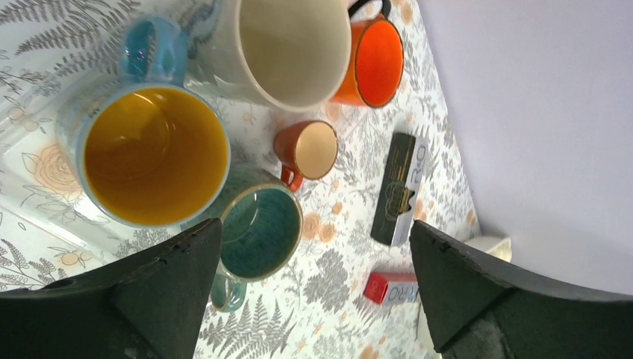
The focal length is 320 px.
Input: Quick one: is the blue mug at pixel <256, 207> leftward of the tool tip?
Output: yes
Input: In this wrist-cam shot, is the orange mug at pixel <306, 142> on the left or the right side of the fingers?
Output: left
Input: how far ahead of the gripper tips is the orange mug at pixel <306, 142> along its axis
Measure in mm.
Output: 166 mm
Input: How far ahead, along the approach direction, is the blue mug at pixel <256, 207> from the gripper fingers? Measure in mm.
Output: 129 mm
